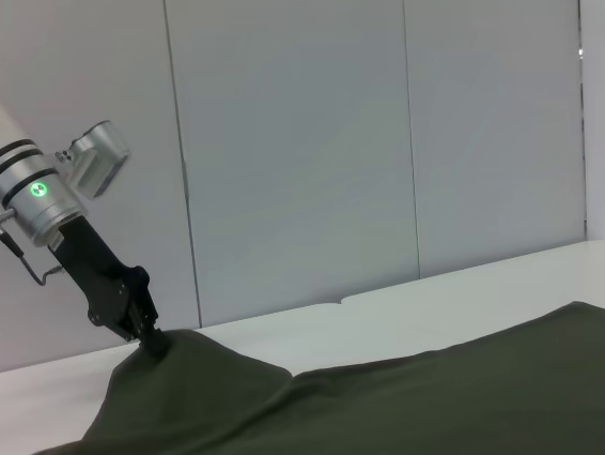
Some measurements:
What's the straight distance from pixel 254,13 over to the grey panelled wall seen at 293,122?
approximately 0.161 m
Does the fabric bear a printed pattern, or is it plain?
The fabric is plain, with no printed pattern visible.
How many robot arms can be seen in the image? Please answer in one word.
One
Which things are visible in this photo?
A robot arm with a black gripper, a dark green cloth, a white surface and a pale grey wall are visible.
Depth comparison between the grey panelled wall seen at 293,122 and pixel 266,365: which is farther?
the grey panelled wall seen at 293,122
